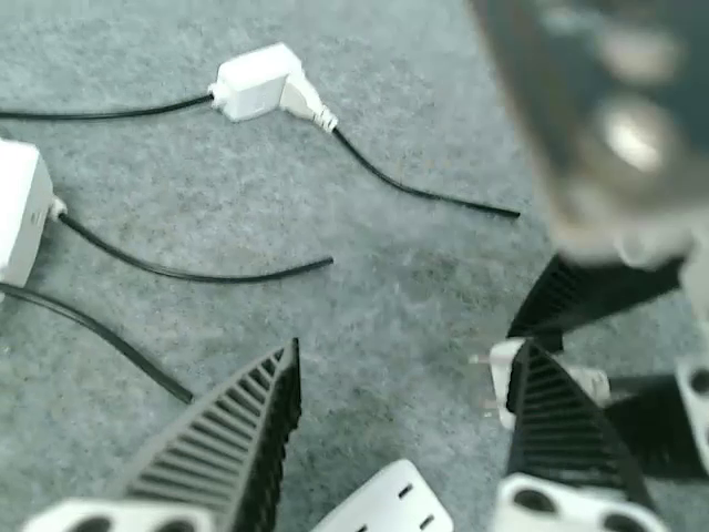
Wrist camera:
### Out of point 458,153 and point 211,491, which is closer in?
point 211,491

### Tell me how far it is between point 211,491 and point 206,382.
around 5.0 inches

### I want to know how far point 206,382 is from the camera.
around 7.9 inches

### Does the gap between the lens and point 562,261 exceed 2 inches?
yep

